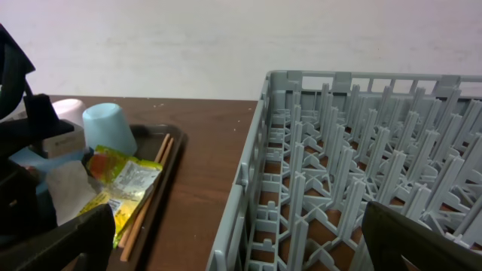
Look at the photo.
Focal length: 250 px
Does the brown tray at pixel <149, 134> lie on the left-hand or right-hand side of the gripper? Return JSON.

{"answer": "left"}

if the hand moves 31 inches straight ahead, does it still fall short of the brown tray at pixel <149, 134>
Return JSON.

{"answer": false}

